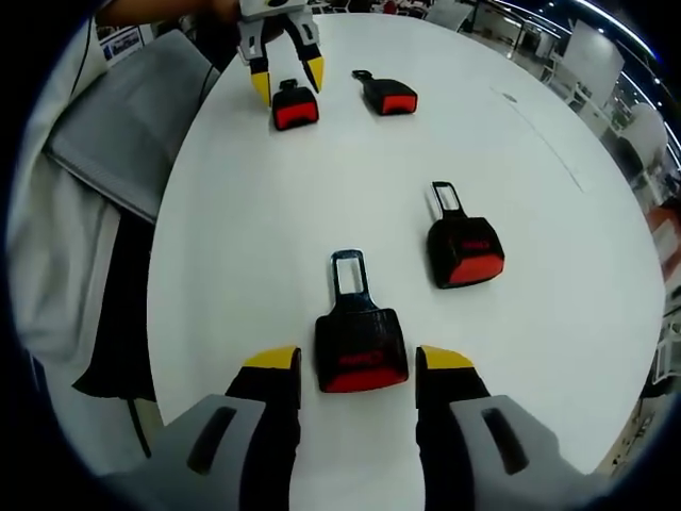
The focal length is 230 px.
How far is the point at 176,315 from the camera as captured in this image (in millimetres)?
137

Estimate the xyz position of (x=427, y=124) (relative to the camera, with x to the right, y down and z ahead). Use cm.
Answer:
(10.0, -16.5, 23.9)

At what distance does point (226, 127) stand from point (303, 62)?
0.13 m

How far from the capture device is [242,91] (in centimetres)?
29.0

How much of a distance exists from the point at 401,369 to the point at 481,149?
0.872ft

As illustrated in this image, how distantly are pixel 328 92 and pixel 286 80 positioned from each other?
8.2 cm

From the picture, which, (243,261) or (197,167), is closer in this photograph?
(243,261)

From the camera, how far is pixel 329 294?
0.15m

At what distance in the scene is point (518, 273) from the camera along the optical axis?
15.8 cm

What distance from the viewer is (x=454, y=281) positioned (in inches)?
5.47

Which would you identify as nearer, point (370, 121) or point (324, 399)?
point (324, 399)

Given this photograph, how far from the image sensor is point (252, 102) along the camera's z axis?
26.4cm

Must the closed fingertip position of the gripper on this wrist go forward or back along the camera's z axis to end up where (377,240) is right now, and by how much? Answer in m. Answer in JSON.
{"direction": "forward", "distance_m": 0.042}

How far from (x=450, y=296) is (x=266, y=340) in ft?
0.43

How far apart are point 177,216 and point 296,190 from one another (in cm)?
12.6

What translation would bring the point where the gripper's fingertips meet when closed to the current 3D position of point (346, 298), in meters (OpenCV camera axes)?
(-0.005, -0.036, 0.008)

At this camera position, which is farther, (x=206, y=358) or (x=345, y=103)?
(x=345, y=103)

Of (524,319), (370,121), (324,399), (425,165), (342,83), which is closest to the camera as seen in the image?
(324,399)

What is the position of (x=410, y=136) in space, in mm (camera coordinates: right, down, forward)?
(70, -133, 223)

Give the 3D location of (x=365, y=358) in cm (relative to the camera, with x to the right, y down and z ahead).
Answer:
(0.9, 5.0, 10.3)

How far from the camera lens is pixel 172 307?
5.50 inches

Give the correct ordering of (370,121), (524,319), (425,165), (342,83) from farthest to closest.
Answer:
(342,83) > (370,121) > (425,165) > (524,319)

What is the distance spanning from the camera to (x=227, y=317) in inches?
5.50

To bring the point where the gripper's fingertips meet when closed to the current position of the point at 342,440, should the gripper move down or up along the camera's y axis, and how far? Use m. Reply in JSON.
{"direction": "down", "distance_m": 0.056}

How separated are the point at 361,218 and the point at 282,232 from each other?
6.2 cm

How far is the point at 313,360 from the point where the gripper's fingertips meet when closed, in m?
0.03

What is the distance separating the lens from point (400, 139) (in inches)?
8.66
